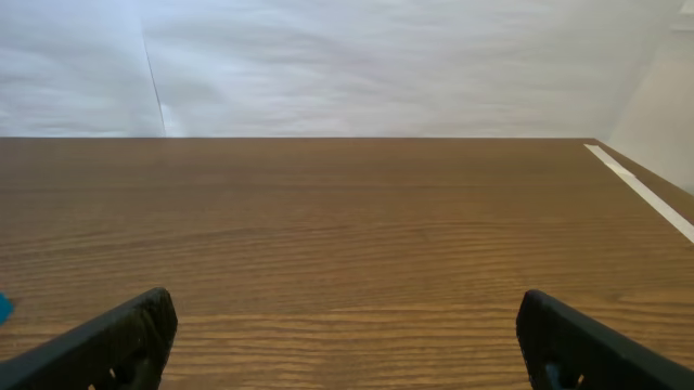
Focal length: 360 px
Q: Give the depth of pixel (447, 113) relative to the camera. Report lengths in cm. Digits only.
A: 64.4
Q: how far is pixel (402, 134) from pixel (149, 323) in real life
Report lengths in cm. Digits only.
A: 60.9
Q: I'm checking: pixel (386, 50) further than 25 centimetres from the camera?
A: yes
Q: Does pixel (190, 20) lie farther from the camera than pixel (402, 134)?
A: no
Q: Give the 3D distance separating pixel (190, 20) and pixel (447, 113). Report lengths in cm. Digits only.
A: 44.5
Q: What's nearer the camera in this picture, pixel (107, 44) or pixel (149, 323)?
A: pixel (149, 323)
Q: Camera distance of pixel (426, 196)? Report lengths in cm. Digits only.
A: 48.7
